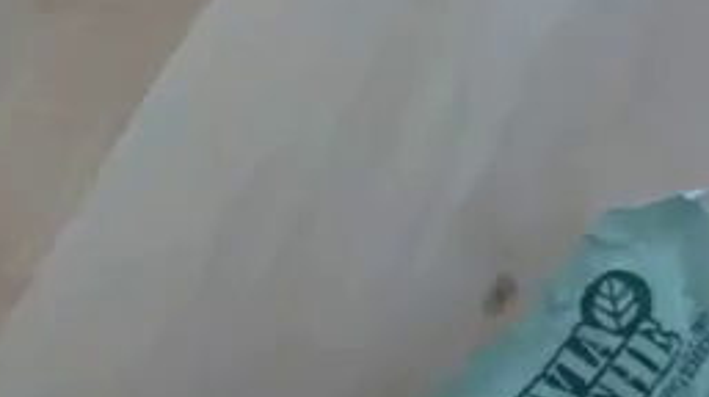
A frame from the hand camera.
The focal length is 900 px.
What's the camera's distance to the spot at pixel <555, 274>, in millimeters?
~107 millimetres.

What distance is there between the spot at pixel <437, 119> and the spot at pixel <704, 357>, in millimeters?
~42 millimetres.

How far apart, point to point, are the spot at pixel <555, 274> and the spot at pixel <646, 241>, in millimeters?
~12 millimetres.

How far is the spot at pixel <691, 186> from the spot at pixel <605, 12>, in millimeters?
~25 millimetres.

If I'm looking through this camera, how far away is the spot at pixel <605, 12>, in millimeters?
~118 millimetres.

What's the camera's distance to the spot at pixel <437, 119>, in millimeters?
~113 millimetres.

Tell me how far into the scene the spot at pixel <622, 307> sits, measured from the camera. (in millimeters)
~105 millimetres.

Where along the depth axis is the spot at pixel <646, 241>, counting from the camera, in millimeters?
~108 millimetres.

